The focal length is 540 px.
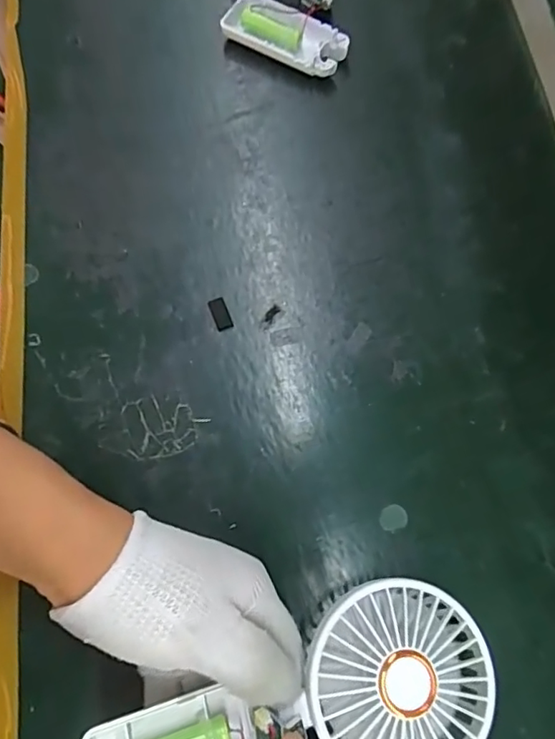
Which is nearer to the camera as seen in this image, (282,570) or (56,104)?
(282,570)

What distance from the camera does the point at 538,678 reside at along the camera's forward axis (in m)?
0.275

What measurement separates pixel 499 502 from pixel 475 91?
317 millimetres

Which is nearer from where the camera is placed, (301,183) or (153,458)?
(153,458)

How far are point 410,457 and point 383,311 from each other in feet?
0.326

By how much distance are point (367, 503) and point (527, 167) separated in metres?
0.273

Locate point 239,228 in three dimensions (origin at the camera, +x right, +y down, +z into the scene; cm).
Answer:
(-2.6, -9.8, 37.8)

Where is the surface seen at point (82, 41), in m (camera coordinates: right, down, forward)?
(-0.149, -0.253, 0.431)

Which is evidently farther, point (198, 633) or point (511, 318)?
point (511, 318)

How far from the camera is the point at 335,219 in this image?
0.380 m

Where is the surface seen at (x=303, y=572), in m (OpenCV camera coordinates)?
(0.015, 0.115, 0.300)

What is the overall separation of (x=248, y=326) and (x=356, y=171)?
0.483ft

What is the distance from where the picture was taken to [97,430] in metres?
0.330

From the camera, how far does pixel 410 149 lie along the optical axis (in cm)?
40.0

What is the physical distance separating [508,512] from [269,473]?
0.471 ft

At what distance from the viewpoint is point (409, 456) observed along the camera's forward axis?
1.052ft

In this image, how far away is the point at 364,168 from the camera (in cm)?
39.6

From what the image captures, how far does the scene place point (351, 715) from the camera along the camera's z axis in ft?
0.768

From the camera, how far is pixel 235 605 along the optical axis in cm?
23.5

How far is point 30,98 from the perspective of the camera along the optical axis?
41.1 centimetres

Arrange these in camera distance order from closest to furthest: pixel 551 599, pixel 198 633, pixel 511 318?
1. pixel 198 633
2. pixel 551 599
3. pixel 511 318

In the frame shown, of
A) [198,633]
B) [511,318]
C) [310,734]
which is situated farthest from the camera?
[511,318]

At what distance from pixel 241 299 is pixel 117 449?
123mm
